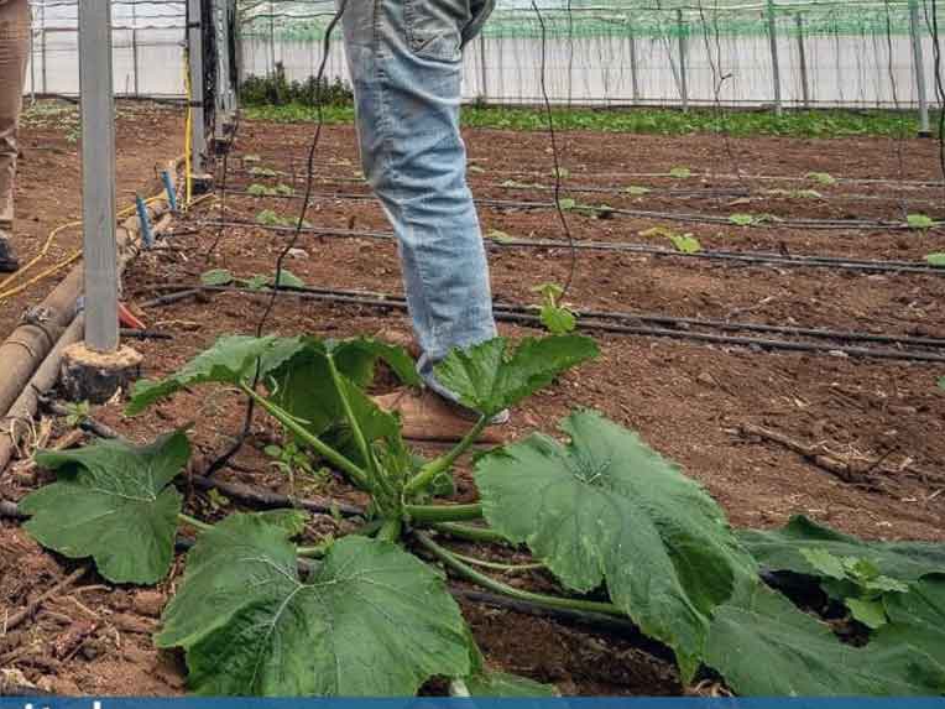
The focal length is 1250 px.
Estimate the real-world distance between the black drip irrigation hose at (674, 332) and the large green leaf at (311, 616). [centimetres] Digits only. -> 192
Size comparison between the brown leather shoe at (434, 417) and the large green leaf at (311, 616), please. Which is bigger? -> large green leaf
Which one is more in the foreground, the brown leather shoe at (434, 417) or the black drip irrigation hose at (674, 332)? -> brown leather shoe
